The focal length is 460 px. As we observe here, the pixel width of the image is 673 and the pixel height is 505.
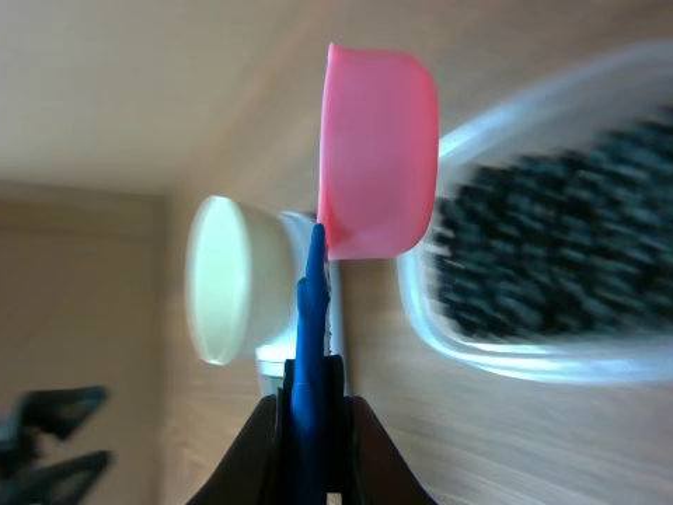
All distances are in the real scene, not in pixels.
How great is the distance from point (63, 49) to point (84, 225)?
591mm

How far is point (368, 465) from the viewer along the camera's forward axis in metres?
0.065

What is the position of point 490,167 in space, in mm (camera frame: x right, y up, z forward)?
(78, 43, 235)

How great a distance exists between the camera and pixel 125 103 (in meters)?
0.724

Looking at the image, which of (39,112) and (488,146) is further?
(39,112)

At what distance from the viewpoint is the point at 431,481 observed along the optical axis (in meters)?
0.337

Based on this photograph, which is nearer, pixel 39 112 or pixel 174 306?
pixel 39 112

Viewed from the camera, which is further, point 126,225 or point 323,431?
point 126,225

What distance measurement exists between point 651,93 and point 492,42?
0.142 meters

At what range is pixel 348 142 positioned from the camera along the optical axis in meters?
0.131

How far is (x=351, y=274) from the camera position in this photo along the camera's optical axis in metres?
0.433

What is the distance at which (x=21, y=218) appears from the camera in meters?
1.006

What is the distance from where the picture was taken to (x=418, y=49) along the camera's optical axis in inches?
14.34

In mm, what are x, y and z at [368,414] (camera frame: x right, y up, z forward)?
(6, -29, 83)

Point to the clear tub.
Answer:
(602, 239)

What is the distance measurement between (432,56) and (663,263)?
23.1cm

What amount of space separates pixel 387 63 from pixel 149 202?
1.156 meters

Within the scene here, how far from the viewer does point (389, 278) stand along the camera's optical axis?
15.21 inches
